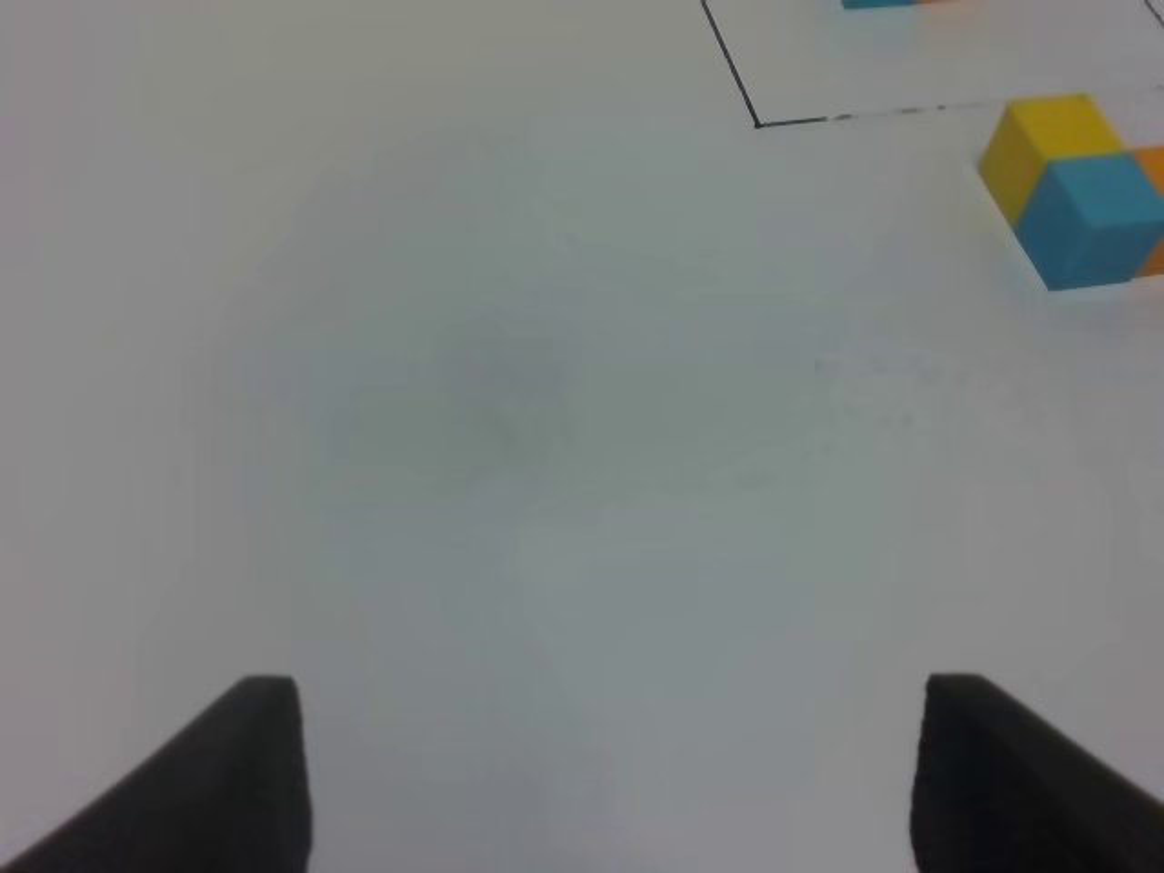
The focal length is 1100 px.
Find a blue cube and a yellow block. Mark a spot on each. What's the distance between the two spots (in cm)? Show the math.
Blue cube: at (1088, 228), depth ≈ 42.8 cm
Yellow block: at (1052, 128), depth ≈ 45.8 cm
Difference in the image plane ≈ 4.7 cm
Depth difference = 45.8 - 42.8 = 3.0 cm
Straight-line distance = √(difference in the image plane² + depth difference²) = √(4.7² + 3.0²) = 5.6 cm
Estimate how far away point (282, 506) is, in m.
0.395
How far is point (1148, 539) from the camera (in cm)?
39.3
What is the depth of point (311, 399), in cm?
42.1
